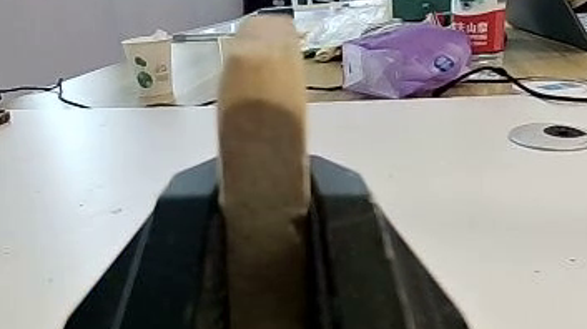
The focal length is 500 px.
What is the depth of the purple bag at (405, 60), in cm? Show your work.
Physical size ≈ 12.7 cm
Edge pixels: (343, 60), (468, 60)
Size in pixels = 468 - 343 = 125 px
Depth = focal length · physical size / size in pixels = 500 · 12.7 / 125 = 50.8 cm
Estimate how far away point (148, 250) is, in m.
0.068
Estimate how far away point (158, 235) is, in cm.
7.0
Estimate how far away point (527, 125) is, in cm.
34.6
